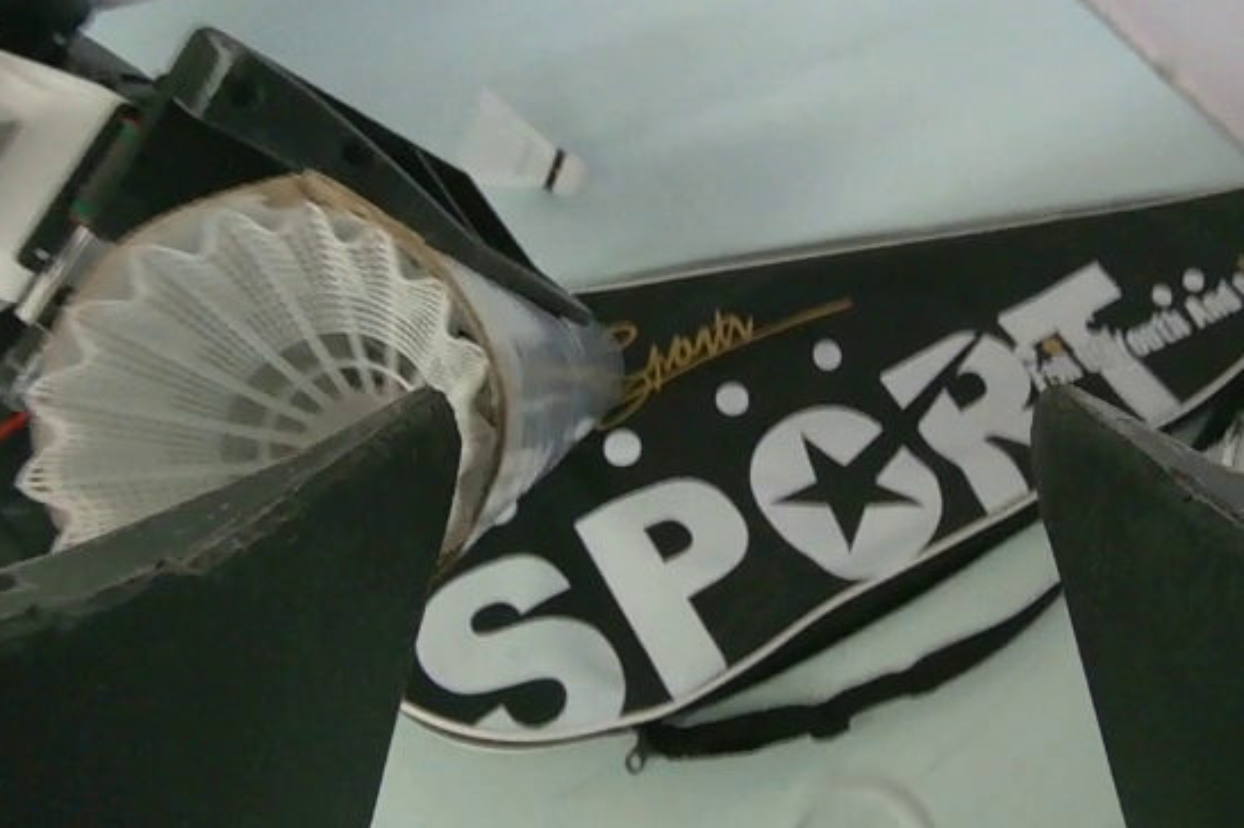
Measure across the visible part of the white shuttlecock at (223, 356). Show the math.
Real size ≈ 6.3 cm
Edge pixels: (30, 390), (463, 315)
Apparent size = √((463 − 30)² + (390 − 315)²) = 439 px
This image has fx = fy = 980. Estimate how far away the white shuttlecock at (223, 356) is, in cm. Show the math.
Distance = focal length × real size ÷ apparent size = 980 × 6.3 ÷ 439 = 14.1 cm
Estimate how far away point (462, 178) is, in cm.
32.5
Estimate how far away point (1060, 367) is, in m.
0.571
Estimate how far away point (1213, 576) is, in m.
0.090
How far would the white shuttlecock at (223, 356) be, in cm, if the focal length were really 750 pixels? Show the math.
Distance = focal length × real size ÷ apparent size = 750 × 6.3 ÷ 439 = 10.8 cm
